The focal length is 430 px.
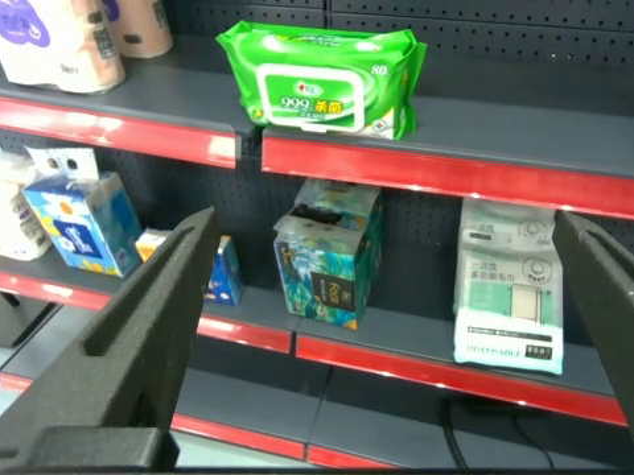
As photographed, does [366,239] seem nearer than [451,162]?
No

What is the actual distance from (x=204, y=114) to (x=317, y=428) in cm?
73.4

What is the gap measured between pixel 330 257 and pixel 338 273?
1.27 inches

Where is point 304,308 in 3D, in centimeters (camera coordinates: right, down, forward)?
(-1.8, 12.1, 74.7)

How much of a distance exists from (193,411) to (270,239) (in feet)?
1.425

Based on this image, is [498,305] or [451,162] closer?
[451,162]

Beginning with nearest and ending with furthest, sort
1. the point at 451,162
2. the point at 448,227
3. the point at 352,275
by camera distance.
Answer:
the point at 451,162 → the point at 352,275 → the point at 448,227

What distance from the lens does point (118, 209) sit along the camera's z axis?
2.663 feet

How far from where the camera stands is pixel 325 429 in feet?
3.152

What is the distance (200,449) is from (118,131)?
0.839 m

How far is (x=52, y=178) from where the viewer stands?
79.5cm

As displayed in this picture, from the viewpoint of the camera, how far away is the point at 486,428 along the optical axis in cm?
94.6

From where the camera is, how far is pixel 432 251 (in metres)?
0.877

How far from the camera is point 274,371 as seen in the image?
1072mm

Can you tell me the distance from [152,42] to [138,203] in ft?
1.463

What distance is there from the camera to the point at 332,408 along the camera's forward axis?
99.6 centimetres

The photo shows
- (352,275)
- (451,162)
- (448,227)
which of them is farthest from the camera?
(448,227)

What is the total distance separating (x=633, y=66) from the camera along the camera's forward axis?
0.581 meters

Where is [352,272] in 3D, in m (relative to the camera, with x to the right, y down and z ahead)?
(0.055, 0.053, 0.647)

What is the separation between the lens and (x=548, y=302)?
2.213ft

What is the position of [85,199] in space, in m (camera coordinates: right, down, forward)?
(-0.373, -0.061, 0.744)

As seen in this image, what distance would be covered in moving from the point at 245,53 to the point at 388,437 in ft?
2.735
